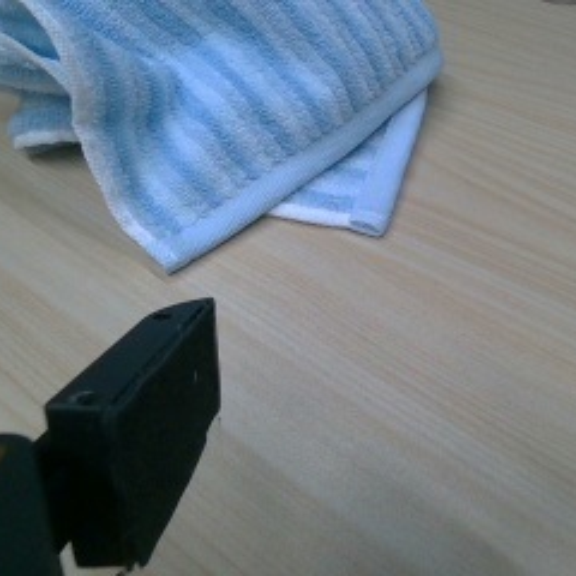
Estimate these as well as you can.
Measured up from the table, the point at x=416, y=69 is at 0.9 inches.
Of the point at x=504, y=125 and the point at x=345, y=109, the point at x=504, y=125 is lower.
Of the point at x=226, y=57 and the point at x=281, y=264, the point at x=226, y=57 is higher.
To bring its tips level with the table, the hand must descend 1.8 inches.
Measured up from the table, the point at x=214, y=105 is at 1.2 inches.
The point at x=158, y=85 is 1.4 inches above the table.
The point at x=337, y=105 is 1.0 inches above the table.
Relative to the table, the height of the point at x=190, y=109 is 1.1 inches.
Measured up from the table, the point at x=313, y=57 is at 1.5 inches.
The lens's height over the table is 5.2 inches.
